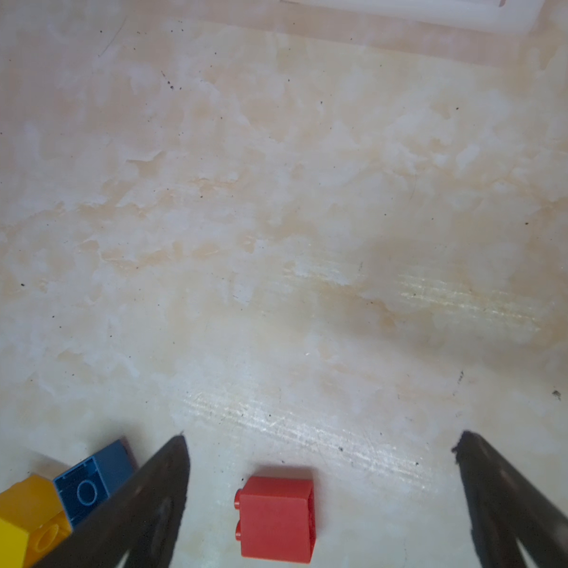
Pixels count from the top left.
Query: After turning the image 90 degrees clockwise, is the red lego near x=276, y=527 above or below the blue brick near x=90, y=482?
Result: Below
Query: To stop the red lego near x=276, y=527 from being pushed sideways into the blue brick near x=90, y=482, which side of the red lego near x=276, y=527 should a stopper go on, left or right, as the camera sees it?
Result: Left
